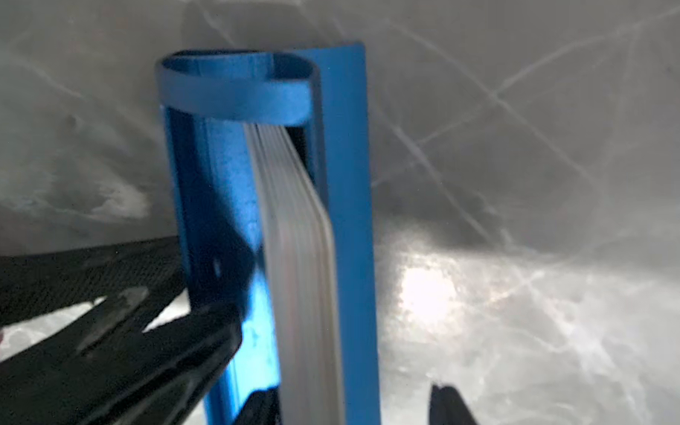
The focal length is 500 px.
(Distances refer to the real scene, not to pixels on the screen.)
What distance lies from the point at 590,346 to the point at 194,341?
93mm

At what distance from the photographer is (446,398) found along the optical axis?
0.299ft

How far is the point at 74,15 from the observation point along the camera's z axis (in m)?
0.12

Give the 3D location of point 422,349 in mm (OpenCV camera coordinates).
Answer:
(22, 32, 137)

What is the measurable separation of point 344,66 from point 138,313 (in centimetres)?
7.1

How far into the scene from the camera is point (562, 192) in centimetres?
11.4

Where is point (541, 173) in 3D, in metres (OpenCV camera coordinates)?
(0.046, -0.009, 0.113)

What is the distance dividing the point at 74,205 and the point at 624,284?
140mm

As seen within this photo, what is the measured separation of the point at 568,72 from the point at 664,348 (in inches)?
2.70

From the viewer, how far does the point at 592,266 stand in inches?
4.71

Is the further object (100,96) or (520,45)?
(100,96)

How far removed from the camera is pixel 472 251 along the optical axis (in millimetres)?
123

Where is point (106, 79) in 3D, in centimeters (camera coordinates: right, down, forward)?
(-5.7, -3.1, 12.1)

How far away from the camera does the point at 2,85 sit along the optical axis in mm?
126

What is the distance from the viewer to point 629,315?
0.12 metres

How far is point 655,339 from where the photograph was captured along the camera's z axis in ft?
0.41

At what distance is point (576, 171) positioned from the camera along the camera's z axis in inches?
4.37

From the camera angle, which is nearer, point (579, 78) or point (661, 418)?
point (579, 78)

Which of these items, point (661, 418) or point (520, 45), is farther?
point (661, 418)

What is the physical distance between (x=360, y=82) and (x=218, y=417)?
85mm

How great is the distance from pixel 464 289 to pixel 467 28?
60 millimetres
